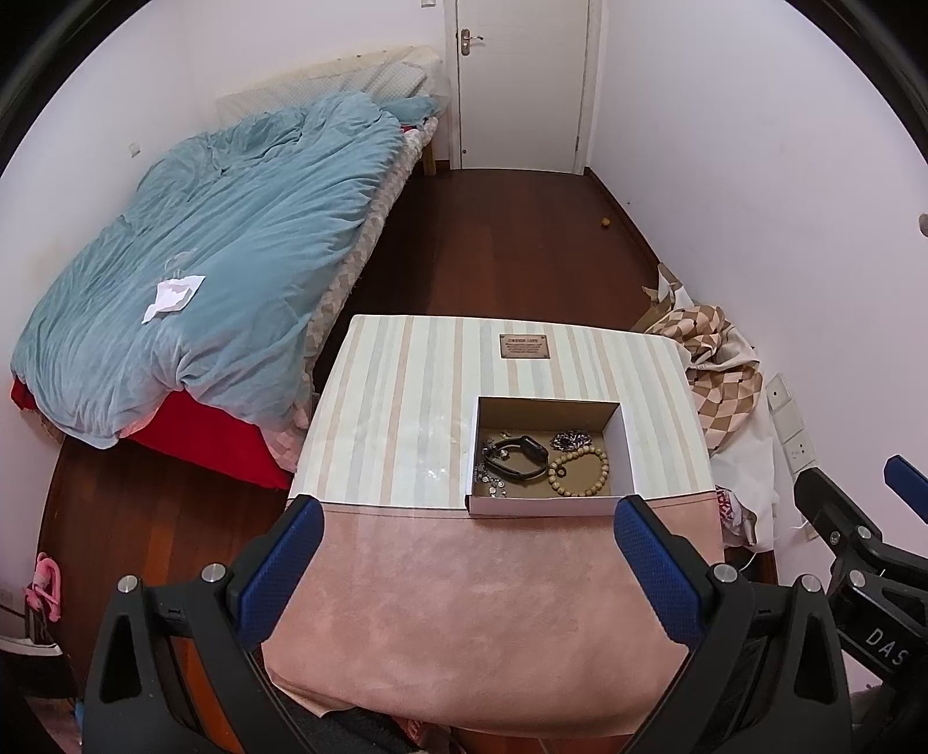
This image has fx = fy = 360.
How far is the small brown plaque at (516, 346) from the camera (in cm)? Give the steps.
Actual span ≈ 7.5 cm
Edges: (500, 346), (547, 346)
Span in pixels = 547 − 500 = 47 px
Depth = focal length × actual span ÷ span in pixels = 360 × 7.5 ÷ 47 = 57.4 cm
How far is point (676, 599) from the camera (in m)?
0.065
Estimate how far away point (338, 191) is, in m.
0.678
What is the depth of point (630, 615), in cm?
31.5
